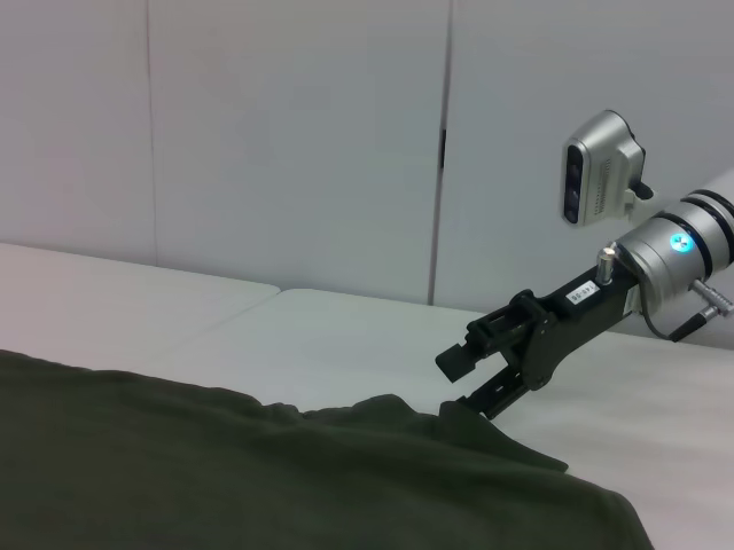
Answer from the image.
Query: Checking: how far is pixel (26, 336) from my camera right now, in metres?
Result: 0.660
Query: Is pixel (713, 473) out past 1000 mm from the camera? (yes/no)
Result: No
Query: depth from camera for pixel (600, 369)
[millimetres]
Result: 649
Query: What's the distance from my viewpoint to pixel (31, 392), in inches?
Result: 21.2
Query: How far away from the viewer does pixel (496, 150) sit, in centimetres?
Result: 76.4
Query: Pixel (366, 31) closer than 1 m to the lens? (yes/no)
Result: Yes
